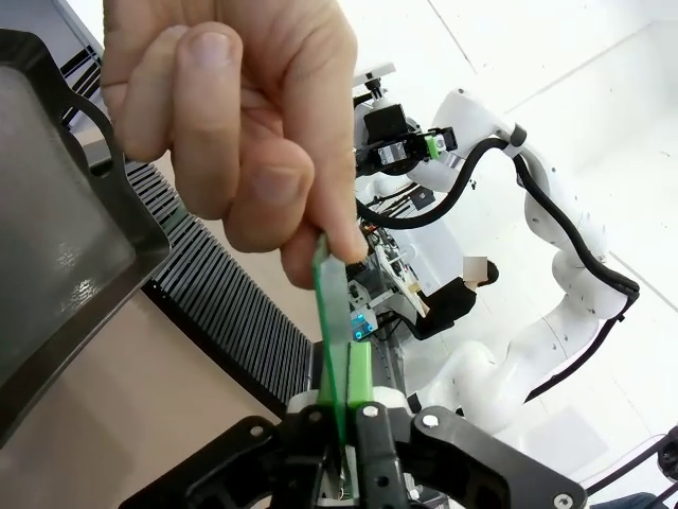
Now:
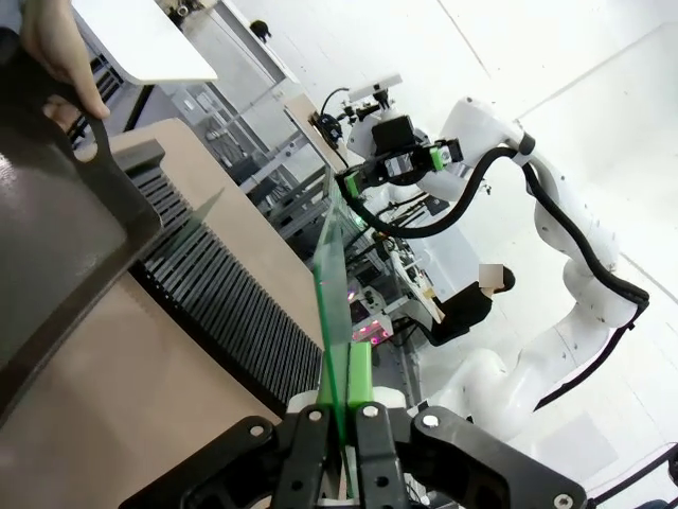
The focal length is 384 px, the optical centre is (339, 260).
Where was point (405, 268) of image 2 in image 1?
[390, 262]
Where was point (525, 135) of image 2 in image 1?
[517, 126]
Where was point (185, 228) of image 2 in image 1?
[173, 217]
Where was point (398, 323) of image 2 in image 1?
[383, 318]
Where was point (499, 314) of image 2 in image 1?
[483, 307]
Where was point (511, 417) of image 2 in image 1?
[500, 409]
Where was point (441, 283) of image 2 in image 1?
[426, 277]
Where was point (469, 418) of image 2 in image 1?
[459, 410]
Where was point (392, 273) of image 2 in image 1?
[377, 267]
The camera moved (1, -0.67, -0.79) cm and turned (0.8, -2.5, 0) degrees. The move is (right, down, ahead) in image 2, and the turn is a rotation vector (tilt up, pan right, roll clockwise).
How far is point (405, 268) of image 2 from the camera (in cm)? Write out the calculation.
Same point in image 1: (390, 262)
Lens distortion: small
With the camera's turn undone = (390, 262) rotated by (-0.8, 2.5, 0) degrees = (407, 267)
Shift in x = 407 - 405 = 2 px, too small to triangulate
Depth by eye ~ 256.9 cm
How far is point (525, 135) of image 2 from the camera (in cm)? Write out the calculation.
Same point in image 1: (517, 126)
Lens distortion: too large to triangulate
Depth by eye ~ 55.4 cm
